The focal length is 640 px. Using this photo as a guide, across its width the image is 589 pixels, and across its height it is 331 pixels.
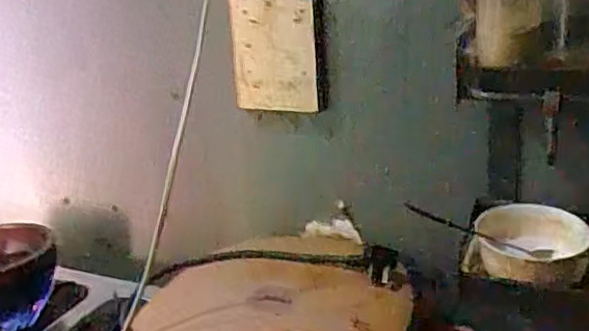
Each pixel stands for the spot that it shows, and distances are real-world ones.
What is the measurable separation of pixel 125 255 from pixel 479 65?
0.712m

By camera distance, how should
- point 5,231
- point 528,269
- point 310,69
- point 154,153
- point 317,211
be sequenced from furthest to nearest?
point 154,153 > point 5,231 > point 317,211 > point 310,69 > point 528,269

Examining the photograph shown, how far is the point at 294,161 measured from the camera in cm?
77.0

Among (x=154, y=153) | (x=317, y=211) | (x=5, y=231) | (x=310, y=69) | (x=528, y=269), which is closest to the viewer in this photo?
(x=528, y=269)

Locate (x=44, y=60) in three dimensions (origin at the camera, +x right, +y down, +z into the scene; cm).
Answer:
(-40.9, -17.1, 103.1)

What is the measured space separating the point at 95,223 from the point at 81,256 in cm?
6.2

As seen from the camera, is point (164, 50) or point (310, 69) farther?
point (164, 50)

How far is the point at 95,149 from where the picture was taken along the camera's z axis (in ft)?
3.433

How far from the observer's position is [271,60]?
0.721 metres

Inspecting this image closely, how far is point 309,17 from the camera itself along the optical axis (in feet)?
2.256

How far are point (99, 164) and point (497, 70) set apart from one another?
71.0cm

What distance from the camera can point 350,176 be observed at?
74.5 centimetres

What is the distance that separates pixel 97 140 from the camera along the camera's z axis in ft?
3.419

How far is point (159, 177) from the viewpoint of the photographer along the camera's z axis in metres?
1.020

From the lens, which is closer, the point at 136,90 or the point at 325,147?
the point at 325,147

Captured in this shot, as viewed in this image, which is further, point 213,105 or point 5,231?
point 5,231

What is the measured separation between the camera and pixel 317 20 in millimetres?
695

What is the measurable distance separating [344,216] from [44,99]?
1.901 feet

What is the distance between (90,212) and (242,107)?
1.435ft

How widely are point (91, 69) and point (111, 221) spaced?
25.3 cm

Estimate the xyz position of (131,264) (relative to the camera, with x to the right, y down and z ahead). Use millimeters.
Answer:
(-269, 162, 1062)

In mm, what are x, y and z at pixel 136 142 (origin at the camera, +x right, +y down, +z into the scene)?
(-251, -37, 1012)

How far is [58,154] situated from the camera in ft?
3.505
